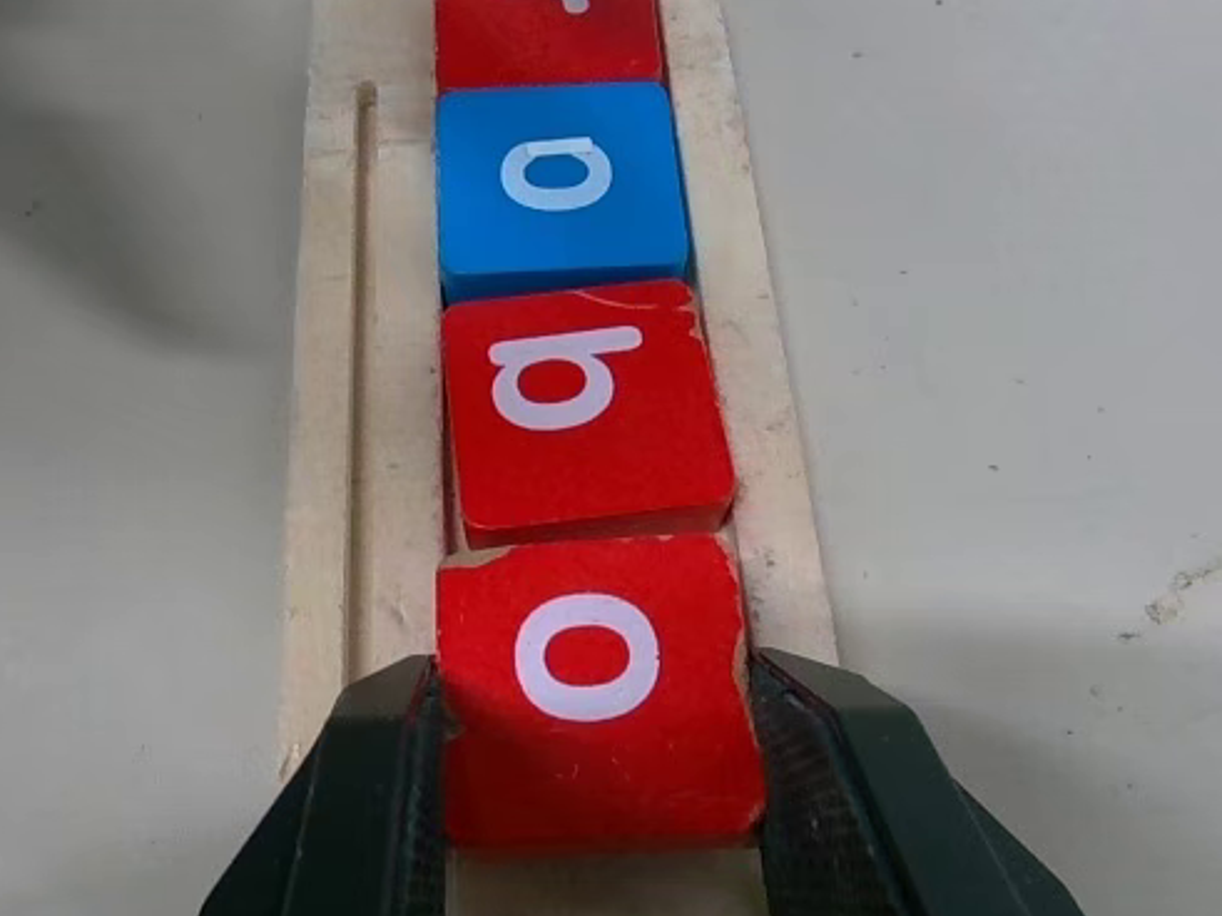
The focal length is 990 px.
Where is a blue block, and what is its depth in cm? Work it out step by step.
Location: (556, 175)
Edges: (438, 199), (678, 172)
Apparent size = √((678 - 438)² + (199 - 172)²) = 242 px
Real size ≈ 3.0 cm
Depth = focal length · real size / apparent size = 990 · 3.0 / 242 = 12.3 cm
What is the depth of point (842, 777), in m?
0.07
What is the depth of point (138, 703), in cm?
11.0
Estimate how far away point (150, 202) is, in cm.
13.8
